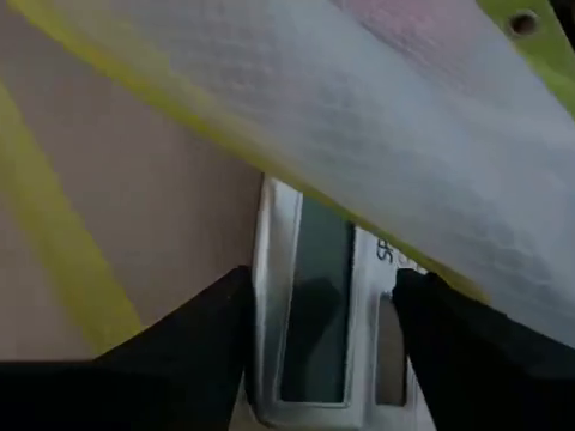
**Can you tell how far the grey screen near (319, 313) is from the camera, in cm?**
About 9.9 cm.

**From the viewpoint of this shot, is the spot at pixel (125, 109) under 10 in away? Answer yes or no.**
Yes.

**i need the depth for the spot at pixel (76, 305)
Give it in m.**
About 0.120 m.

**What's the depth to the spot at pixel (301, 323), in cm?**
About 9.6 cm.

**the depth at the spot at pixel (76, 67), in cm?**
About 14.3 cm.

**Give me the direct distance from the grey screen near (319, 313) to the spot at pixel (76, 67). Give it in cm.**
About 12.6 cm.

